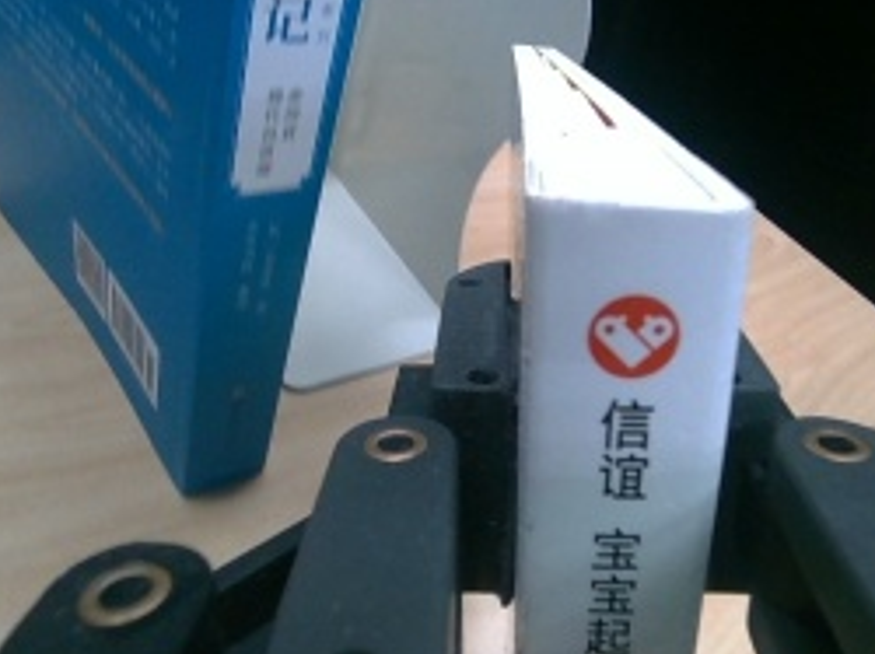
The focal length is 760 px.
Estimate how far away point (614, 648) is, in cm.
7.9
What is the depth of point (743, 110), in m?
1.326
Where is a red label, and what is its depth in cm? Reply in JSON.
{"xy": [635, 327], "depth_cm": 6.7}
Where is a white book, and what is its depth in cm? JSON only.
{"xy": [635, 257], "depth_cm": 6.5}
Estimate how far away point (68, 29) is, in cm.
20.4
